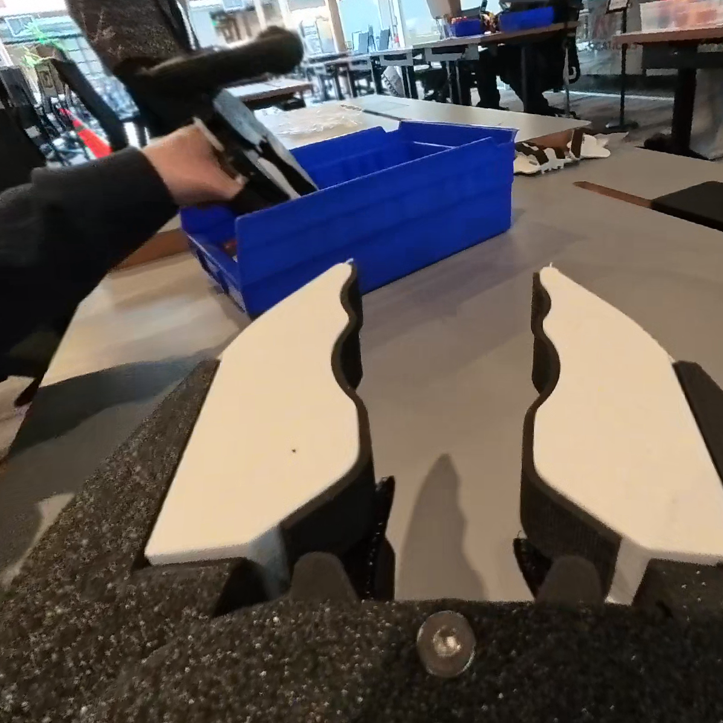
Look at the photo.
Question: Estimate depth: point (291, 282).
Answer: 15.6 in

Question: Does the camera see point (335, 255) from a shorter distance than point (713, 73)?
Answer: yes

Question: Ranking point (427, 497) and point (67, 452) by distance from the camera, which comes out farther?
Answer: point (67, 452)

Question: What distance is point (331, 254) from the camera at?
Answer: 15.8 in

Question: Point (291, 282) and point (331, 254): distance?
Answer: 1.6 in

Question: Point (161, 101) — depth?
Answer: 15.6 in

